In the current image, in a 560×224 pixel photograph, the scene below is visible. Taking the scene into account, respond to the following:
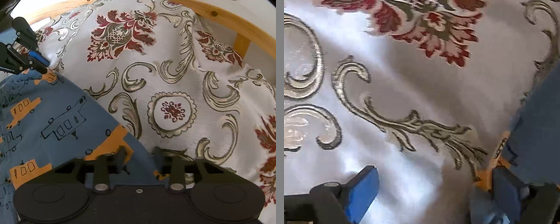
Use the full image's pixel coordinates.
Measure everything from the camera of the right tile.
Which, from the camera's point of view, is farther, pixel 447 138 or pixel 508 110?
pixel 508 110

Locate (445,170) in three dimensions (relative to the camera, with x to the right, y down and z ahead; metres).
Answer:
(0.016, 0.040, 0.185)

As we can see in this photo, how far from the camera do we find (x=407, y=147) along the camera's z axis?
18.7 cm

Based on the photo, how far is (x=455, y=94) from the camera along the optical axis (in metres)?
0.212

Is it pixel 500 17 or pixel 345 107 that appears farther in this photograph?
pixel 500 17

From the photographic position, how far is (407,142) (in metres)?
0.189

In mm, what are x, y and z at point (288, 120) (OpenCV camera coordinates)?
(-93, 6, 177)

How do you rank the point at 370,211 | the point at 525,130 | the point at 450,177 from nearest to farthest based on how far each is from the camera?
the point at 370,211, the point at 450,177, the point at 525,130

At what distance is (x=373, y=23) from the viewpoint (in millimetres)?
209

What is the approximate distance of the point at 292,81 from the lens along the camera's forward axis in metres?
0.183

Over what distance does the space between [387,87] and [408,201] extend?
0.270 ft

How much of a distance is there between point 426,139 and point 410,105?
2.7cm

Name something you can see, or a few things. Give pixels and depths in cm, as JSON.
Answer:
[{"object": "bedspread", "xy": [357, 71], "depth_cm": 19.3}]

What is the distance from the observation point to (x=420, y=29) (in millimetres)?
222

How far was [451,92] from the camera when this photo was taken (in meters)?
0.212

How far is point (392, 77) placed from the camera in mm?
200

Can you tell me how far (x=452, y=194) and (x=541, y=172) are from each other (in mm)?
70
